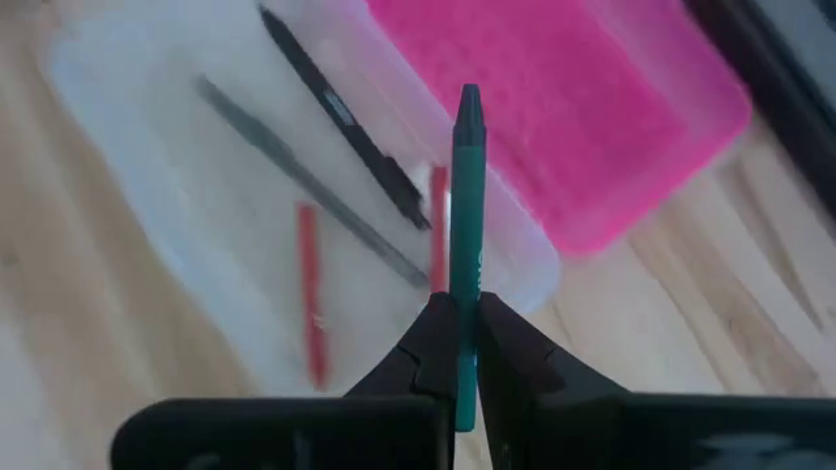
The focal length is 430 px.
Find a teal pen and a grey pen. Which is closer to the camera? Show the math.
Teal pen: pixel (468, 129), depth ~ 9.5 cm
Grey pen: pixel (251, 128), depth ~ 21.9 cm
Comparison: 9.5 < 21.9
Answer: teal pen
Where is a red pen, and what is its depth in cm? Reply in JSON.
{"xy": [306, 213], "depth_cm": 21.5}
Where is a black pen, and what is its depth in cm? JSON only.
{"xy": [393, 180], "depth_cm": 21.4}
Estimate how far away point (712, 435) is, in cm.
3.6
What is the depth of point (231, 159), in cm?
21.6
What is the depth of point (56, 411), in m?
0.19
